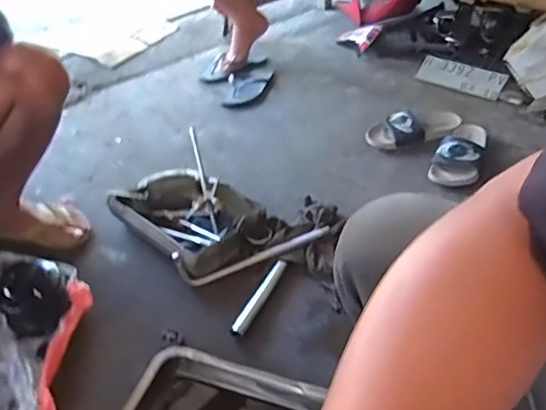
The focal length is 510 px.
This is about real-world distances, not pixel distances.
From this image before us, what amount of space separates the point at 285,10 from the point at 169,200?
1.421 meters

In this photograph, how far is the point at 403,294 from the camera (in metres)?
0.253

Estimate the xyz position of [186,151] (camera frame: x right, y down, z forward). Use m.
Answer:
(-0.238, -0.148, 1.400)

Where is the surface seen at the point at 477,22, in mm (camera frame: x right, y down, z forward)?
(726, -651, 1806)

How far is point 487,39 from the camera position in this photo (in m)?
1.738

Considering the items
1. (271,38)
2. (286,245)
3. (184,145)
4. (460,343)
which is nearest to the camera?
(460,343)

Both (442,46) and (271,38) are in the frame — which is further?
(271,38)

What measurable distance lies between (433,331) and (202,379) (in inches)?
26.01

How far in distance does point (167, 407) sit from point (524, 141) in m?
1.126

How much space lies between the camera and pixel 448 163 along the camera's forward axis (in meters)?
1.266

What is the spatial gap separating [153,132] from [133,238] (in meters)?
0.488

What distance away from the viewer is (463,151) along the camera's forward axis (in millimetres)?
1260

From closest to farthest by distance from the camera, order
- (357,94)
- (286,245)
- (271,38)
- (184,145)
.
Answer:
(286,245) → (184,145) → (357,94) → (271,38)

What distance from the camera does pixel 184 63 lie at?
195.5cm

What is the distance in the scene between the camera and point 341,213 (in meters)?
1.232

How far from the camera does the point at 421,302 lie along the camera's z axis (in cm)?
24.9

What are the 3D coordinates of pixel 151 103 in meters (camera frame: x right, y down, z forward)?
(-0.394, -0.332, 1.652)

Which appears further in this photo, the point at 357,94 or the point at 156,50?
the point at 156,50

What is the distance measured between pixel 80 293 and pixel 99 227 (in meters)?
0.249

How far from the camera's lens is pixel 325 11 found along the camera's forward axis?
7.858ft

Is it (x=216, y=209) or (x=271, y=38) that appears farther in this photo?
(x=271, y=38)

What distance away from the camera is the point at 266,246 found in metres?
1.039

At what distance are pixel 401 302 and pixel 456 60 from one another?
1587mm
